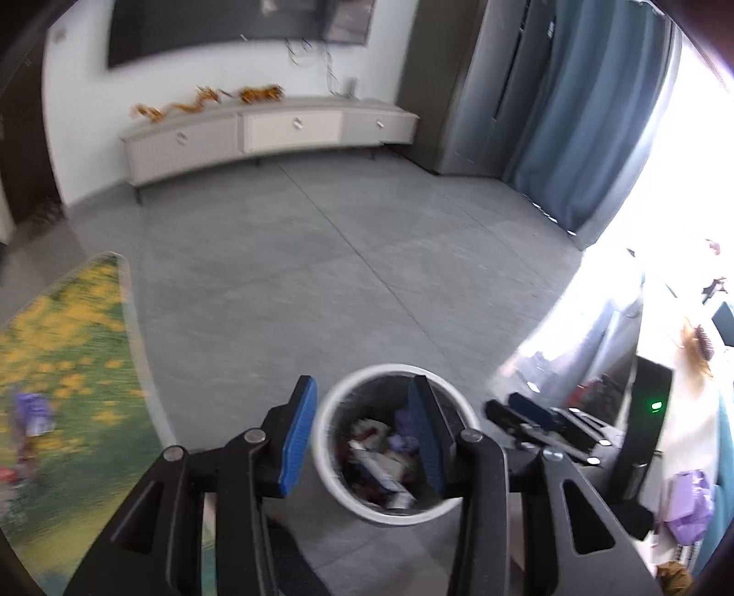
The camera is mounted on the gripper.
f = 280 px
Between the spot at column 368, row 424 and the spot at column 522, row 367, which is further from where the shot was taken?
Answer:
the spot at column 522, row 367
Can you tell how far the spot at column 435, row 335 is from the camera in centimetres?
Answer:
84.3 cm
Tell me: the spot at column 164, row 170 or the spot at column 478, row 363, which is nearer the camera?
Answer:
the spot at column 478, row 363
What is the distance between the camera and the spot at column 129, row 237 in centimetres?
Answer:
90.2 cm
